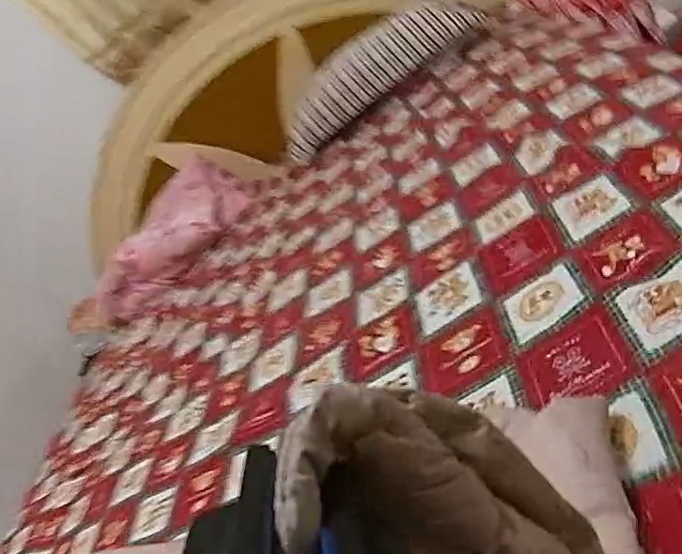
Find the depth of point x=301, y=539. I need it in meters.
Its depth is about 0.088 m.
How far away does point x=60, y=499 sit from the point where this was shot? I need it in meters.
I'd say 0.963 m.
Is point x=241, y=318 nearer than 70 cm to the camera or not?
No
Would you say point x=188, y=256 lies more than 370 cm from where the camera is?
No
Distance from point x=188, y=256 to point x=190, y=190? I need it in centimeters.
Roughly 30.5 cm in a straight line.
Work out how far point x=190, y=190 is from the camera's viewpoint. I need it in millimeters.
I'd estimate 1764 mm.
